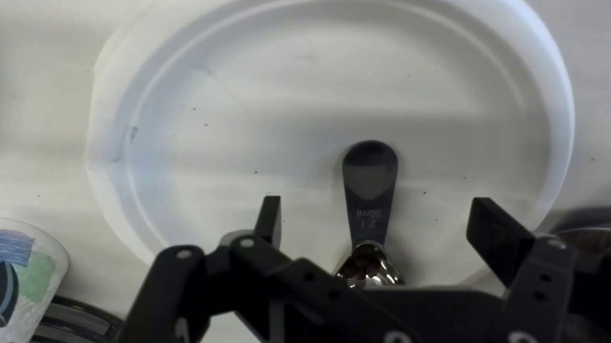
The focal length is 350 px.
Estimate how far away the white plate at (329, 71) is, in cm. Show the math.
Physical size ~ 22.5 cm
Edge pixels: (91, 115), (572, 151)
Size in the image = sqrt((572 - 91)**2 + (151 - 115)**2) = 482 px
Distance from the camera = focal length * physical size / size in the image = 350 * 22.5 / 482 = 16.3 cm
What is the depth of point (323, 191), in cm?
19.3
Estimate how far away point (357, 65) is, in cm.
15.2
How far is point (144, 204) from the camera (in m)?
0.179
